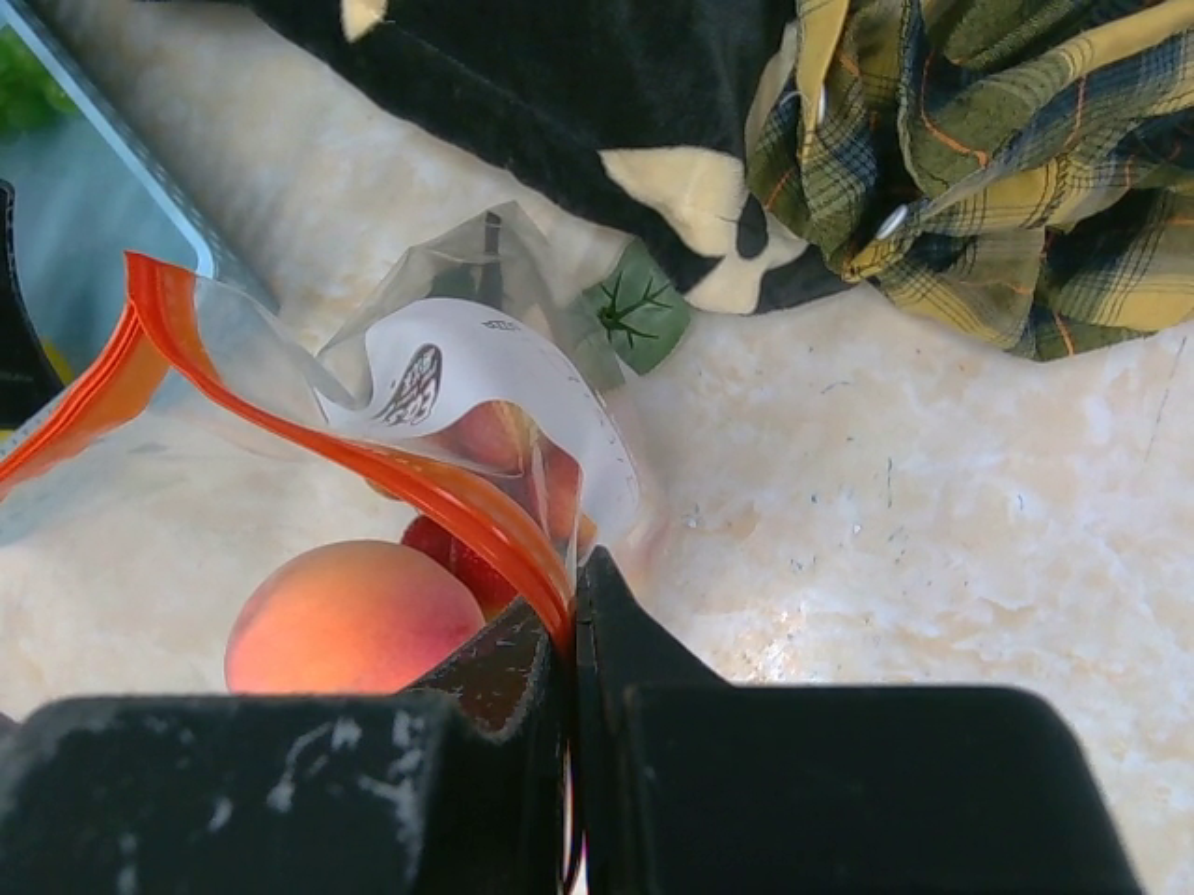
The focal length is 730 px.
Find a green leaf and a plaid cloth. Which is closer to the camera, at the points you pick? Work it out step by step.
Green leaf: at (637, 302), depth ≈ 37.2 cm
Plaid cloth: at (989, 166), depth ≈ 21.5 cm
Depths: 21.5 < 37.2
Closer to the camera: plaid cloth
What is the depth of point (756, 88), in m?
0.293
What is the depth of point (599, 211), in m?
0.327
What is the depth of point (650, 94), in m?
0.276
